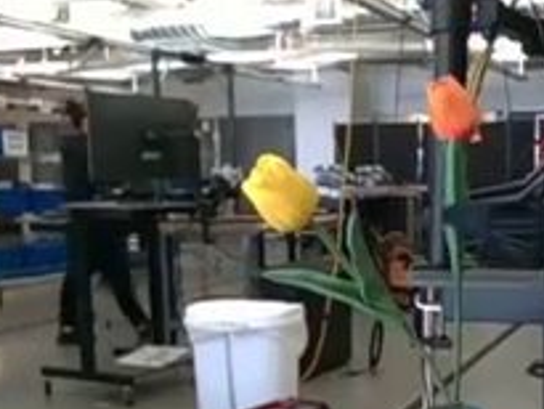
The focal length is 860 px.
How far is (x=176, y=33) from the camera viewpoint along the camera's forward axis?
582.6 cm

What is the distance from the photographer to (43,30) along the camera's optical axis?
5906mm

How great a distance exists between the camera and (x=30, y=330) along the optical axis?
5.707 meters

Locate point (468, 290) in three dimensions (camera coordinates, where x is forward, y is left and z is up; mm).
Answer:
(1074, -251, -109)

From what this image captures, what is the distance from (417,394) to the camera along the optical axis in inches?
160.46

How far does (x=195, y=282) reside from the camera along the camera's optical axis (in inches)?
197.48

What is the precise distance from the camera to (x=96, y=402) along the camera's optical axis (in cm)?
420.7

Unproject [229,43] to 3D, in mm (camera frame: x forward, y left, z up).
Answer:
(5844, 234, 1021)

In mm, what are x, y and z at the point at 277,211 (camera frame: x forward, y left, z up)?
(520, -5, -5)

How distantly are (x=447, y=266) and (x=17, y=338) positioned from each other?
4.809m

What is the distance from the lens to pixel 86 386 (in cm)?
449.3

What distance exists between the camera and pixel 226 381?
3.193 meters

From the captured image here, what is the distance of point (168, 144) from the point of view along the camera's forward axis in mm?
4296
